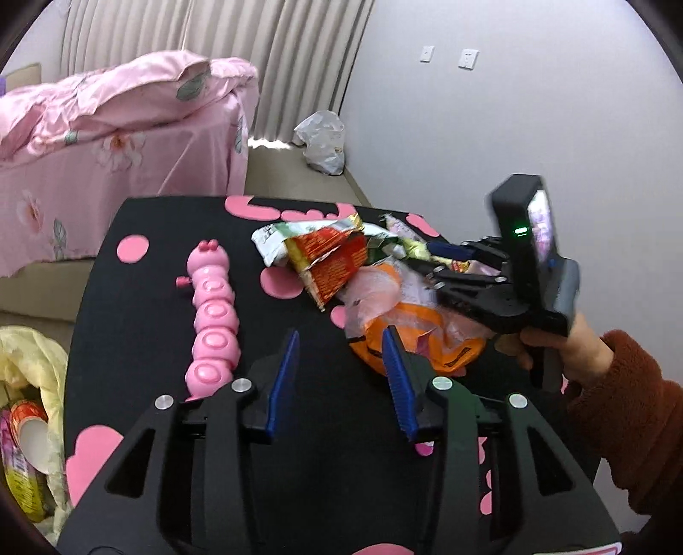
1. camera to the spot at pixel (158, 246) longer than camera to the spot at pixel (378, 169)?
no
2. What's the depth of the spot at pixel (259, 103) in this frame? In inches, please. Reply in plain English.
Around 67.1 inches.
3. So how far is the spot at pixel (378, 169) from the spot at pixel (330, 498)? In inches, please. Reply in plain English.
Just about 56.8 inches.
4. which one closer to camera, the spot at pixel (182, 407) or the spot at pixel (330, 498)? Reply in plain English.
That's the spot at pixel (182, 407).
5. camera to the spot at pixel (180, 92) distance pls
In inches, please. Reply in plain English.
Depth: 10.1 inches.
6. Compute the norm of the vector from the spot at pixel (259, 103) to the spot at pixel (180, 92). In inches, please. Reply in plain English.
About 73.3 inches apart.
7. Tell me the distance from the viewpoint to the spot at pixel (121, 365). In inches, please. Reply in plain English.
I'd say 5.1 inches.
